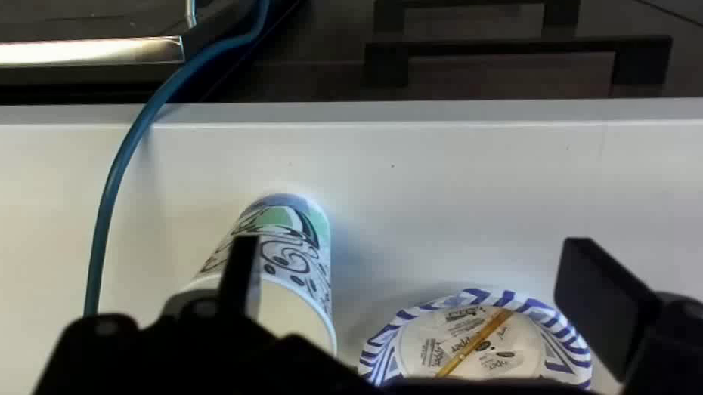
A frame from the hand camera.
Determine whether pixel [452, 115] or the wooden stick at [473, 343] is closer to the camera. pixel [452, 115]
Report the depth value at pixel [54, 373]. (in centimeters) approx. 9.1cm
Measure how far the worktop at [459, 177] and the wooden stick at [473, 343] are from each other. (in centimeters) approx. 13.1cm
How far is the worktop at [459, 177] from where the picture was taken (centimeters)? approx. 35.2cm
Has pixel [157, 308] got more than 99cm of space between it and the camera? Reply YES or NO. NO
